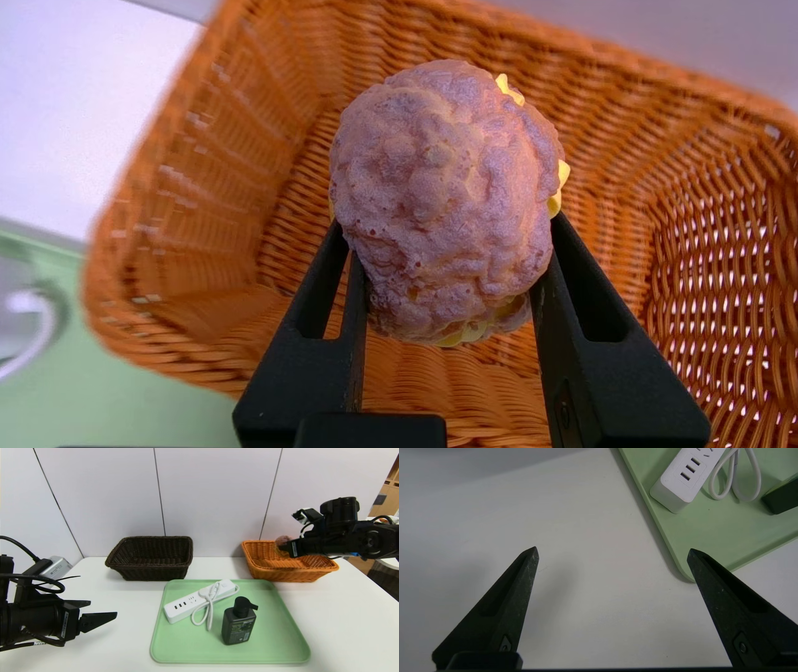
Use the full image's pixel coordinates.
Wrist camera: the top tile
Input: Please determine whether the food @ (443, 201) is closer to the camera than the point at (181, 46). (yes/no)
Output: yes
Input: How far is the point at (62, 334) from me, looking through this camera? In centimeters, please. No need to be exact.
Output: ~23 centimeters
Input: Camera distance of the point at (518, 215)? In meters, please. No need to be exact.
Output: ~0.08 meters
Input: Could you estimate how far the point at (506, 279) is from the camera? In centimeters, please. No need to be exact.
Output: ~9 centimeters
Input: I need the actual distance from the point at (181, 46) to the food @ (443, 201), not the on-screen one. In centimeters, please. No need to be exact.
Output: ~28 centimeters
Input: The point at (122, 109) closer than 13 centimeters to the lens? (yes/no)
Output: no
